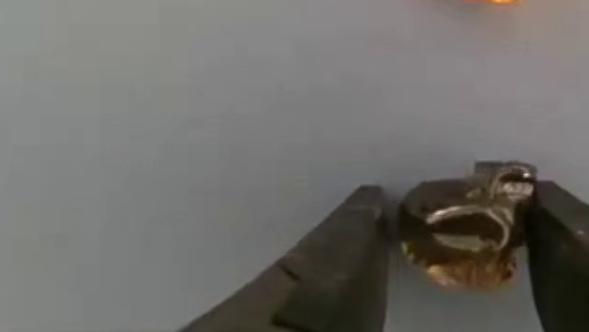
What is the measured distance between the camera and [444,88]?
0.325 feet

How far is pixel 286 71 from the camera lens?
0.102 meters

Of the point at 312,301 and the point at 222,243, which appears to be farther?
the point at 222,243

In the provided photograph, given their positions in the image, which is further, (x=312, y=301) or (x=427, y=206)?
(x=427, y=206)

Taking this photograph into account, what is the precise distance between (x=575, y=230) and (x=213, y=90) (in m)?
0.061

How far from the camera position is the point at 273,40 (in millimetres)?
101

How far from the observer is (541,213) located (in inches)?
3.50

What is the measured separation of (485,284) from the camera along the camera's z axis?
0.301 ft

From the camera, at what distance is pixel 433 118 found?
0.100 m

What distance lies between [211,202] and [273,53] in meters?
0.027

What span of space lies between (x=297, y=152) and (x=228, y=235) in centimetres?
1.8

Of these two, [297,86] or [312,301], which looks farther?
[297,86]

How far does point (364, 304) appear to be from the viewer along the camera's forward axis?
0.273 feet

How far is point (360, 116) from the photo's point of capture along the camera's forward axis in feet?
0.332

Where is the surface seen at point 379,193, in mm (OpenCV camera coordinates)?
(14, 4, 101)

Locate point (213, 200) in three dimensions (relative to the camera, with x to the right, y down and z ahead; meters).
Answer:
(-0.013, 0.006, 0.106)

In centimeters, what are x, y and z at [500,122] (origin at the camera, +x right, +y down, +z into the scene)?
(3.5, -0.7, 9.9)

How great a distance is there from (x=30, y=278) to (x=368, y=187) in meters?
0.059

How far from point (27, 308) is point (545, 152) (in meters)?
0.092

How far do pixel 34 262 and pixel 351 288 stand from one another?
0.203 ft

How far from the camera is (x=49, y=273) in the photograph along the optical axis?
0.364 feet
